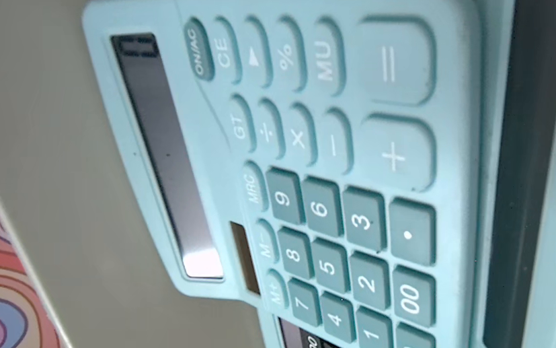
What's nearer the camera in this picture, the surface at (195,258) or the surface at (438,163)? The surface at (438,163).
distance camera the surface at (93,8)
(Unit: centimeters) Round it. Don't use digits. Eighteen centimetres.
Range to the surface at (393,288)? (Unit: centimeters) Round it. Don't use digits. Fourteen centimetres.
